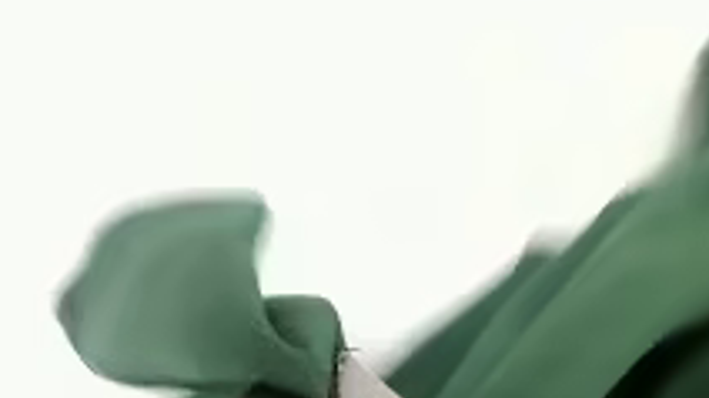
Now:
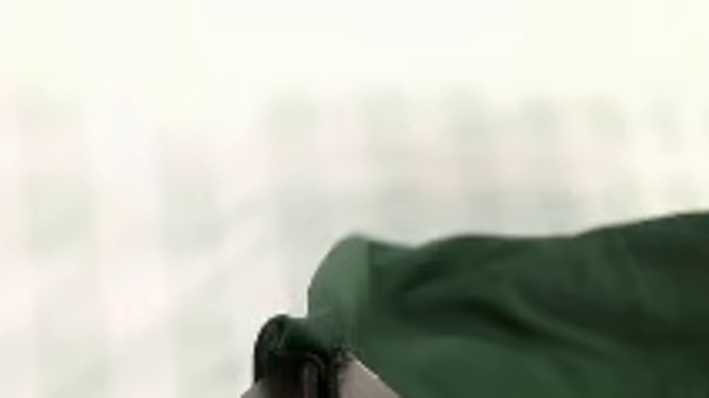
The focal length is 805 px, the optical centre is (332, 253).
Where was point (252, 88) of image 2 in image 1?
[332, 35]
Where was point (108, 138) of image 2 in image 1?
[165, 146]
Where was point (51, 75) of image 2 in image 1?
[85, 85]
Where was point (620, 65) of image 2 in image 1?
out of view
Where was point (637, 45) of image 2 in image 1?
out of view
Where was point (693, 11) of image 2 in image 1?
out of view
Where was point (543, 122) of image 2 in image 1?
out of view
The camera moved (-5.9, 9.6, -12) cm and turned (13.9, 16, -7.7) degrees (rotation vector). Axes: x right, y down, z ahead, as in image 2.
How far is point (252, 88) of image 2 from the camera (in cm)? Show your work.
Same point in image 1: (332, 35)
Lens distortion: small
Without the rotation = (332, 35) rotated by (-13.9, -16, 7.7) degrees = (122, 219)
Shift in y = 219 - 88 = 131 px
Pixels from centre = 219 - 253 = -34 px
Depth = (focal length * move down - pixels from centre * move ahead) / shift = (805 * 9.6 - (-34) * (-12)) / 131 = (7728 - 408) / 131 = 7320 / 131 = 55.9 cm
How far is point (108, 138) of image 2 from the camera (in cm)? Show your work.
Same point in image 1: (165, 146)
Lens distortion: small
Without the rotation = (165, 146) rotated by (-13.9, -16, 7.7) degrees = (-85, 302)
Shift in x = -85 - 108 = -193 px
Pixels from centre = -85 - 332 = -417 px
Depth = (focal length * move right - pixels from centre * move ahead) / shift = (805 * (-5.9) - (-417) * (-12)) / (-193) = (-4749.5 - 5004) / (-193) = -9753.5 / (-193) = 50.5 cm
